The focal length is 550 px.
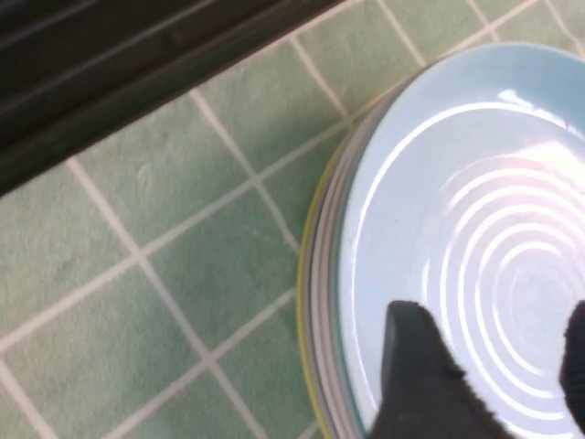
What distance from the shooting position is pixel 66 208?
17.9 cm

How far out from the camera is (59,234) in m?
0.178

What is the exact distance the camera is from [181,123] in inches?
7.84

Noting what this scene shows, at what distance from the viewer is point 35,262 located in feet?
0.570

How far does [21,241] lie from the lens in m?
0.173

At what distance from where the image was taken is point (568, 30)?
271mm

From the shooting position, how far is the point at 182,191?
19.4 centimetres

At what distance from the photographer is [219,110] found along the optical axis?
20.5 cm

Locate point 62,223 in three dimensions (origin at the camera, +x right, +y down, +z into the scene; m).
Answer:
(-0.072, -0.001, 0.178)

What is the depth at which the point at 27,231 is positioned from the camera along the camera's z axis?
174 millimetres

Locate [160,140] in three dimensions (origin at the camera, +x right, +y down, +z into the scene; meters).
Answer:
(-0.044, -0.030, 0.195)
